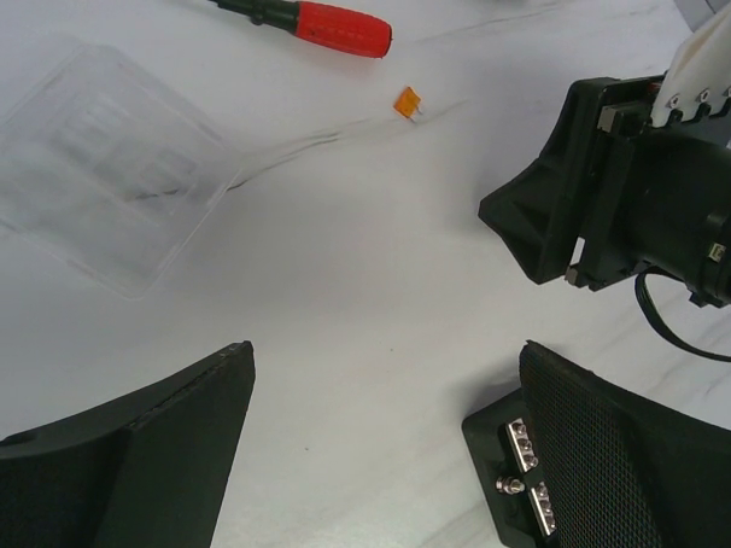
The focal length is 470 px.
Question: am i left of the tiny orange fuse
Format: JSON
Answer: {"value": true}

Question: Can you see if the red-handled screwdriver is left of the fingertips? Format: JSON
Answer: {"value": true}

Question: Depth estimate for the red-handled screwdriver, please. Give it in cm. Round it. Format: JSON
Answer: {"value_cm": 27}

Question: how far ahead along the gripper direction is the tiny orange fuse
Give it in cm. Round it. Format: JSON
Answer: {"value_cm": 20}

